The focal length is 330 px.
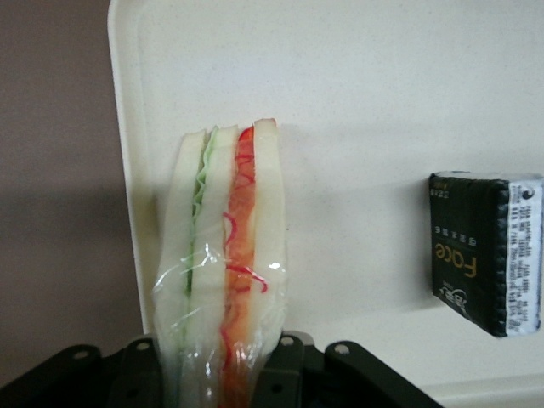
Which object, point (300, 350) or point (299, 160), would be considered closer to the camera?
point (300, 350)

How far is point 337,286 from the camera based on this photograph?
198mm

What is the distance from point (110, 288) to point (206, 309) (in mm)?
107

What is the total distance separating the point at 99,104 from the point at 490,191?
196mm

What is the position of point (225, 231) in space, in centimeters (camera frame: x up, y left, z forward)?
(-0.9, 1.8, 12.2)

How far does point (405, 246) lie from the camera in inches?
7.79

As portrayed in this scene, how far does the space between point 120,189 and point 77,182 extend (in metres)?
0.023

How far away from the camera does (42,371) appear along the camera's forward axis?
0.098 m

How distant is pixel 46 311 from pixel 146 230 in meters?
0.074

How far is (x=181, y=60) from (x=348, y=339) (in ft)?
0.615

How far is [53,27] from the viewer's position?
0.548 ft

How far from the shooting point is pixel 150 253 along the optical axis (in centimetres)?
18.6

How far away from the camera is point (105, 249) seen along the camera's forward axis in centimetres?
18.4

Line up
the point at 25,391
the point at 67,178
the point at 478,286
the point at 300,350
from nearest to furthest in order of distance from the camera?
the point at 25,391, the point at 300,350, the point at 478,286, the point at 67,178

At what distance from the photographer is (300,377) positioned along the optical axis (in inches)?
3.56

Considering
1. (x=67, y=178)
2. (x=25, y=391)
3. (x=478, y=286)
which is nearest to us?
(x=25, y=391)

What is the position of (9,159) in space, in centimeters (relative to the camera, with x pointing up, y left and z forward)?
(2.6, 14.0, 17.4)

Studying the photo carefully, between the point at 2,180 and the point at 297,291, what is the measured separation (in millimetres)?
173

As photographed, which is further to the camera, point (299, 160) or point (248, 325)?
point (299, 160)

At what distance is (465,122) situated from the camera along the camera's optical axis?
19.0 centimetres

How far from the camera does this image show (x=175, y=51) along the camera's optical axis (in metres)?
0.172

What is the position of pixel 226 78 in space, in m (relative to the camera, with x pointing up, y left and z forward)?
(0.069, 0.026, 0.176)

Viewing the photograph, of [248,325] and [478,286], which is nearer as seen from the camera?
[248,325]
